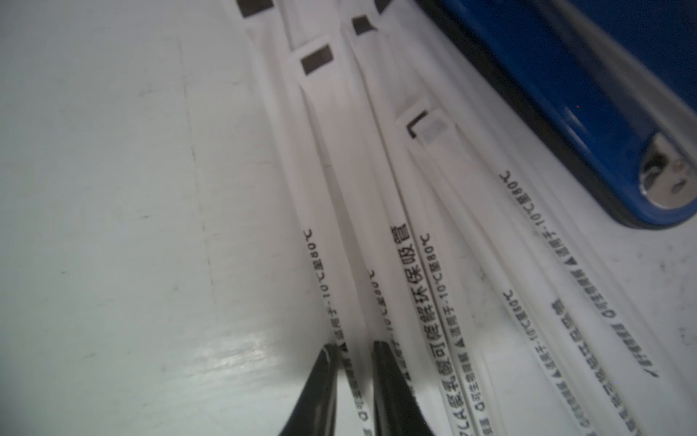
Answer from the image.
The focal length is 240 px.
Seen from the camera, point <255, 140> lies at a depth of 8 centimetres.
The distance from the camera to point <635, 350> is 9 centimetres.
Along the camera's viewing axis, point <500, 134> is 8 centimetres out.
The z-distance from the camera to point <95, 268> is 8 centimetres.
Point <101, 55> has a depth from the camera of 7 centimetres.
